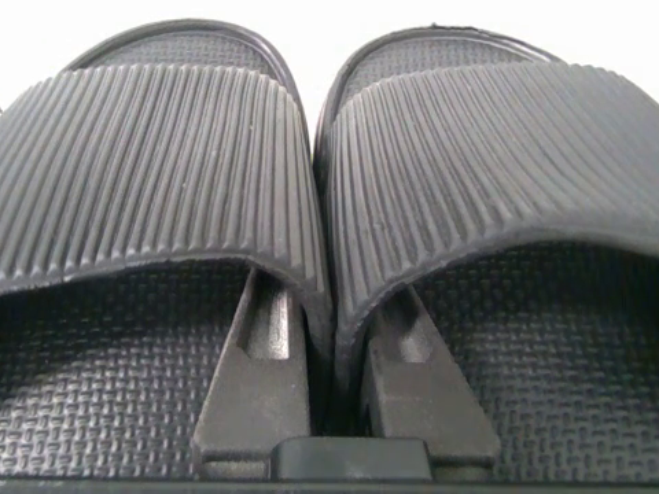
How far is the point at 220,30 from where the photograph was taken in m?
0.139

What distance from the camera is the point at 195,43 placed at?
0.441ft

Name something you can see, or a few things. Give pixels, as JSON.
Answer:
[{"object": "black slippers", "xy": [304, 206]}]

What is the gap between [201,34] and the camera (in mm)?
137

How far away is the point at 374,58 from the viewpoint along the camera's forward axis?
144 millimetres

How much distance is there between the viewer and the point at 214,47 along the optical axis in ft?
0.439
